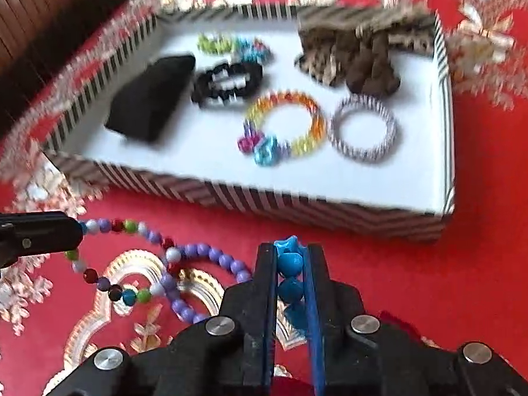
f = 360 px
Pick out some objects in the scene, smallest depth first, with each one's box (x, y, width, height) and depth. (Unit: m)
1. striped white box: [44, 3, 410, 239], 0.190 m
2. grey bracelet: [328, 94, 70, 69], 0.283 m
3. black hair tie: [191, 61, 72, 45], 0.318 m

